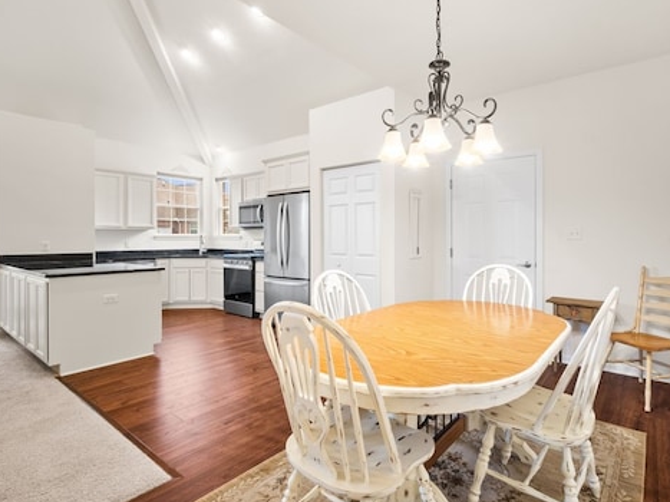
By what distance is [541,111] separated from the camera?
134 inches

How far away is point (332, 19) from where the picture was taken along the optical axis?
2.63 meters

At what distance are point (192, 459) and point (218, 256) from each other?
4.48 m

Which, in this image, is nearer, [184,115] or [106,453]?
[106,453]

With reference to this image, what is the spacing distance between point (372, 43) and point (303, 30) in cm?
53

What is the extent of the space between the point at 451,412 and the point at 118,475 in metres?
1.77

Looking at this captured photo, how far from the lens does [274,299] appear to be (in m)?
5.05

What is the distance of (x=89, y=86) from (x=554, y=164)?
18.7ft

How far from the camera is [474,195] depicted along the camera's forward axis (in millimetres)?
3837

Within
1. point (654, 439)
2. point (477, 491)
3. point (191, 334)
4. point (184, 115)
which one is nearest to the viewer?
point (477, 491)

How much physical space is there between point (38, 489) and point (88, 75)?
4974 mm

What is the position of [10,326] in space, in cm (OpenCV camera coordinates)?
(-335, 78, 438)

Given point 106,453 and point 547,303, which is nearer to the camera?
point 106,453

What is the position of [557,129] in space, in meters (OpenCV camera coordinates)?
(2.05, -1.11, 3.30)

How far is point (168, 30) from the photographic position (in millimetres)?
4887

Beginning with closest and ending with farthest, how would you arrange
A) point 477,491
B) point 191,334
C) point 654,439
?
point 477,491, point 654,439, point 191,334

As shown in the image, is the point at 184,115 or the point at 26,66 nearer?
the point at 26,66

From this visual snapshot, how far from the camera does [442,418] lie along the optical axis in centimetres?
246

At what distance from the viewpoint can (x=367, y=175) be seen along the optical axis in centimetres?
393

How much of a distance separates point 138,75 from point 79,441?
4.83m

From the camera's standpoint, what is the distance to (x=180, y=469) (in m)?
2.04

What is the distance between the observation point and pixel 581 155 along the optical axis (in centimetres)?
317

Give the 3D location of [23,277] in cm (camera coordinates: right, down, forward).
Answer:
(-287, 24, 388)
